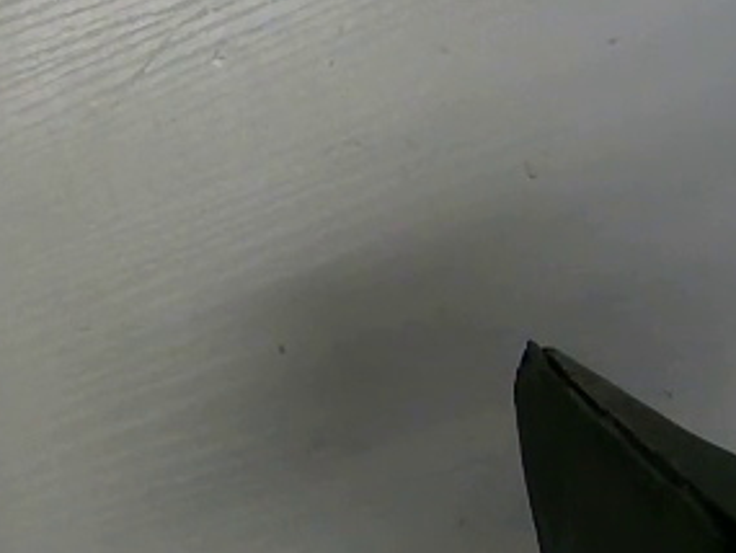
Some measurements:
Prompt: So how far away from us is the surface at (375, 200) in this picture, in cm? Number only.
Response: 24.9

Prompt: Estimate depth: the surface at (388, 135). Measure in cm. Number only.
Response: 24.6

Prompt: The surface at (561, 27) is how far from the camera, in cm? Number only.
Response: 24.1

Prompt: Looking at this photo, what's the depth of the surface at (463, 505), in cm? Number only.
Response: 26.5

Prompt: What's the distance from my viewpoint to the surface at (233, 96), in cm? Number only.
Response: 24.3

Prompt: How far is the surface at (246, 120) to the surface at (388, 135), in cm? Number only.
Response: 3.5

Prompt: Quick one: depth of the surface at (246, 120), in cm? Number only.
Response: 24.4

